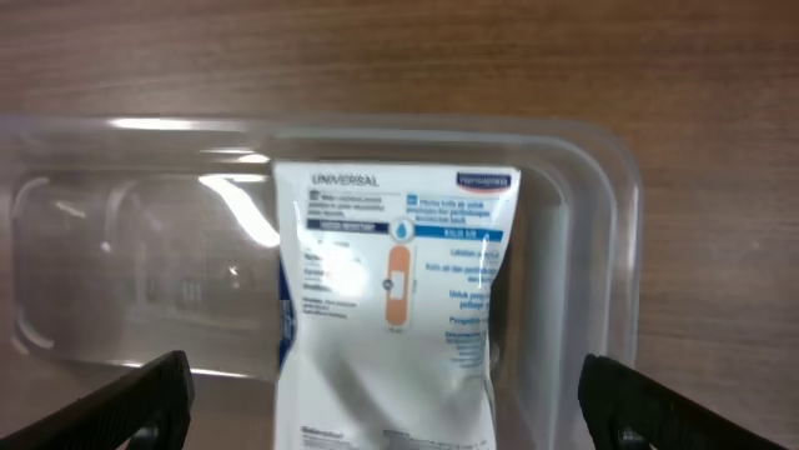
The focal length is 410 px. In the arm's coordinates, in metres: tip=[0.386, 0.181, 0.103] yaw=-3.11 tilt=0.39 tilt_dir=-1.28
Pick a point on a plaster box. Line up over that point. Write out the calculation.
Plaster box: at (393, 275)
Going straight down, the gripper lands at: (405, 333)
Offset right in the picture ≈ -0.003 m
Offset up in the picture ≈ 0.017 m
Picture right, in the arm's axes = (cos(yaw), sin(yaw)) = (cos(-3.11), sin(-3.11)) = (-1.000, -0.032)
Picture up, in the arm's axes = (-sin(yaw), cos(yaw)) = (0.032, -1.000)
Move = offset right × picture right + offset up × picture up = -0.003 × (-1.000, -0.032) + 0.017 × (0.032, -1.000) = (0.004, -0.017) m
New position = tip + move = (0.386, 0.181) + (0.004, -0.017) = (0.390, 0.164) m
Distance to move = √(0.004² + (-0.017)²) = 0.017 m
Lined up before the move (within 0.02 m)? 0.017 < 0.02, so yes
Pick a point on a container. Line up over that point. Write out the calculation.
Container: at (599, 163)
Going straight down, the gripper lands at: (405, 333)
Offset right in the picture ≈ 0.087 m
Offset up in the picture ≈ 0.060 m
Picture right, in the arm's axes = (cos(yaw), sin(yaw)) = (cos(-3.11), sin(-3.11)) = (-1.000, -0.032)
Picture up, in the arm's axes = (-sin(yaw), cos(yaw)) = (0.032, -1.000)
Move = offset right × picture right + offset up × picture up = 0.087 × (-1.000, -0.032) + 0.060 × (0.032, -1.000) = (-0.085, -0.063) m
New position = tip + move = (0.386, 0.181) + (-0.085, -0.063) = (0.301, 0.118) m
Distance to move = √((-0.085)² + (-0.063)²) = 0.106 m
Lined up before the move (within 0.02 m)? 0.106 ≥ 0.02, so no
